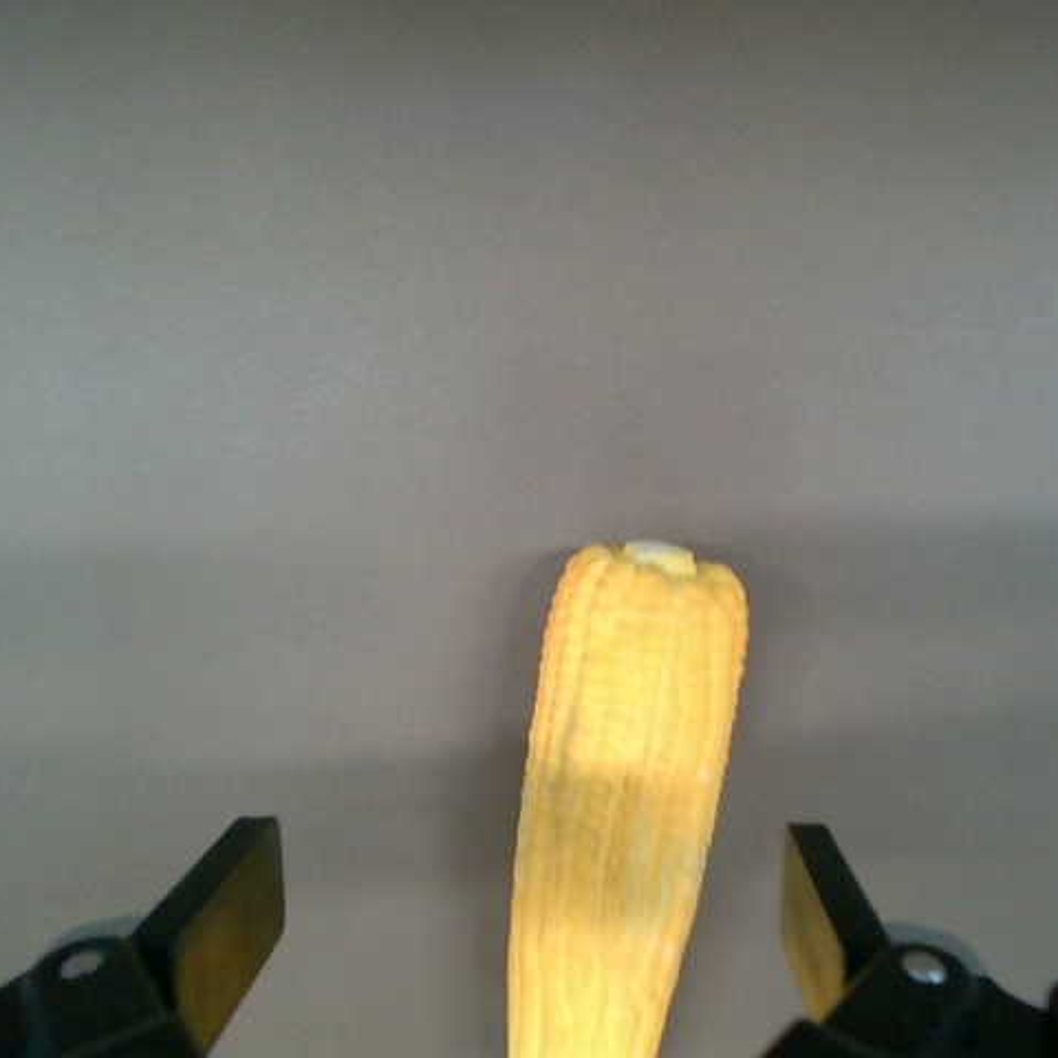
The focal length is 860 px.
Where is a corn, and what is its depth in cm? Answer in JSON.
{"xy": [646, 627], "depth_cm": 20.1}
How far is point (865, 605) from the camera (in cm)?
24.7
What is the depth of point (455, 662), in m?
0.245
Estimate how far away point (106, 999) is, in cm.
9.9
